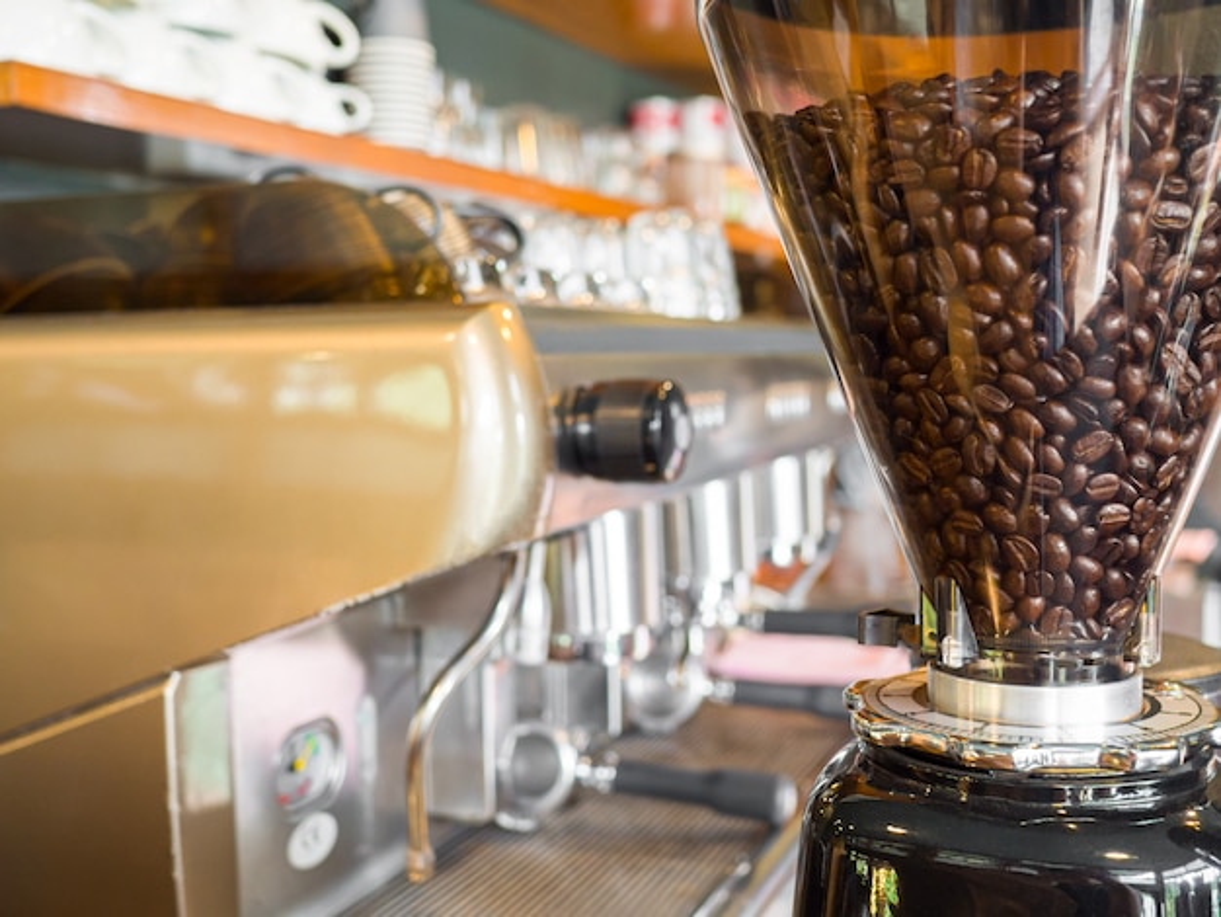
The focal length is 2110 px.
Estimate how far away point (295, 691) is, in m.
1.218
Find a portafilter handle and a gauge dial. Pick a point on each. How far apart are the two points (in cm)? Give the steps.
Portafilter handle: at (566, 769), depth ~ 140.5 cm
Gauge dial: at (309, 765), depth ~ 123.7 cm
Gap across the image ~ 15.0 cm
Depth gap = 140.5 - 123.7 = 16.8 cm
Total distance = sqrt(gap across the image**2 + depth gap**2) = sqrt(15.0**2 + 16.8**2) = 22.5 cm
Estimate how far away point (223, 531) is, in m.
1.083
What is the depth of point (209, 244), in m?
1.247
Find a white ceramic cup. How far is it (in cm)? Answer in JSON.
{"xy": [318, 98], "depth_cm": 156.1}
